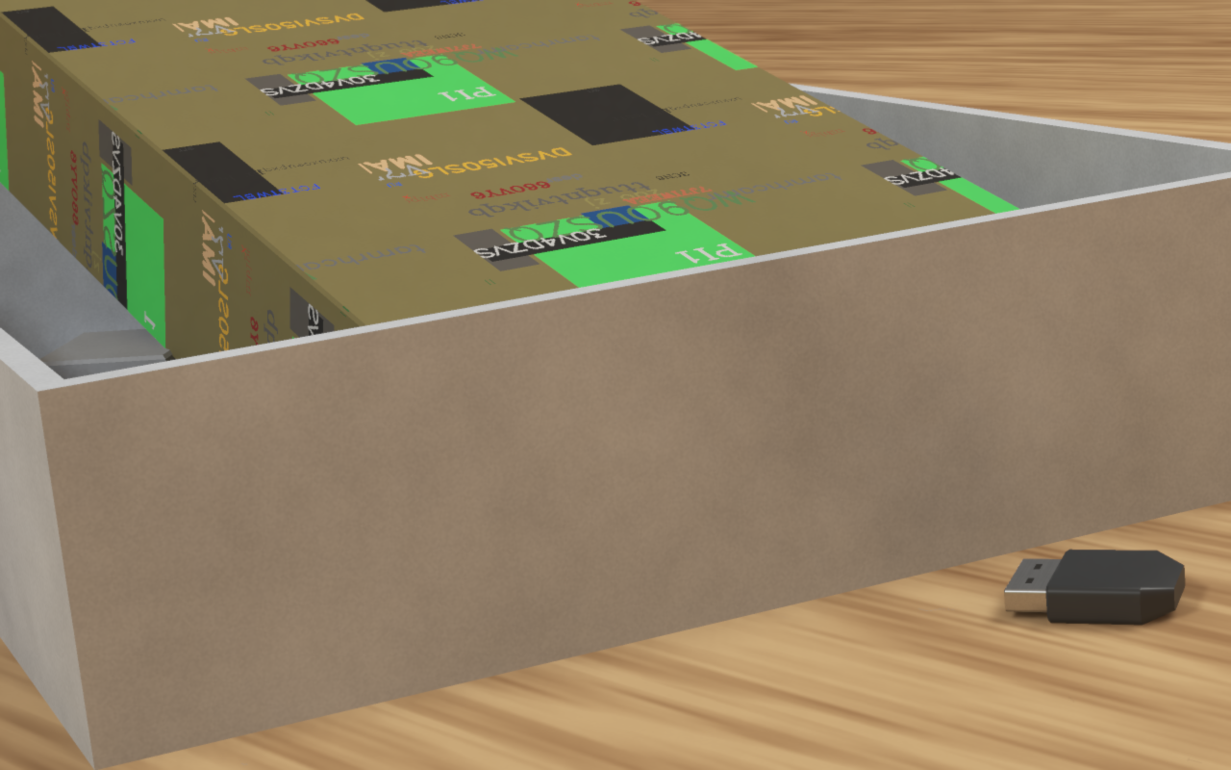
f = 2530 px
(1) I'd like the distance from the camera to the plug at pixel 1097,586. I need it in cm. Answer in a sentence.
Solution: The camera is 50.9 cm from the plug at pixel 1097,586.
(2) I'd like the distance from the camera to the spot at pixel 884,194. I need it in cm. Answer in a sentence.
Solution: The camera is 65.1 cm from the spot at pixel 884,194.
(3) I'd like the distance from the camera to the spot at pixel 861,578. I need it in cm. Answer in a sentence.
Solution: The camera is 54.8 cm from the spot at pixel 861,578.
(4) I'd like the distance from the camera to the spot at pixel 490,232. I need it in cm. Answer in a sentence.
Solution: The camera is 61.3 cm from the spot at pixel 490,232.
(5) I'd like the distance from the camera to the spot at pixel 859,720. I need it in cm. Answer in a sentence.
Solution: The camera is 47.2 cm from the spot at pixel 859,720.
(6) I'd like the distance from the camera to the spot at pixel 323,245. I need it in cm. Answer in a sentence.
Solution: The camera is 59.9 cm from the spot at pixel 323,245.
(7) Distance, the plug at pixel 1097,586 to the spot at pixel 859,720? I need it in cm. Tell me briefly.
Solution: ~6.7 cm
(8) What's the distance from my viewpoint to the spot at pixel 724,287? I need it in cm. Tell me briefly.
Solution: Around 52.2 cm.
